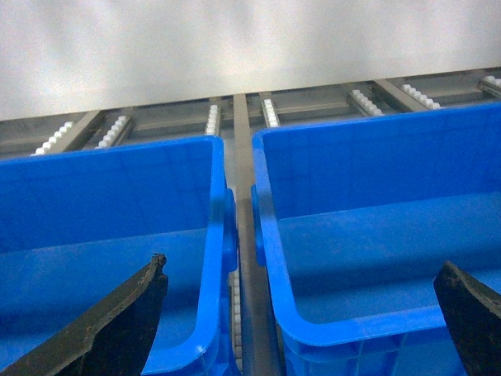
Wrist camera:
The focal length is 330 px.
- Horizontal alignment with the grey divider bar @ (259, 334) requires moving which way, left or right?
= left
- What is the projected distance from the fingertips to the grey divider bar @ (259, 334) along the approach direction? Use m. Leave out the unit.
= 0.172
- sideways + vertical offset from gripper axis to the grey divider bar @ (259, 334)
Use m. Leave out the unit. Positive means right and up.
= -0.026, -0.254
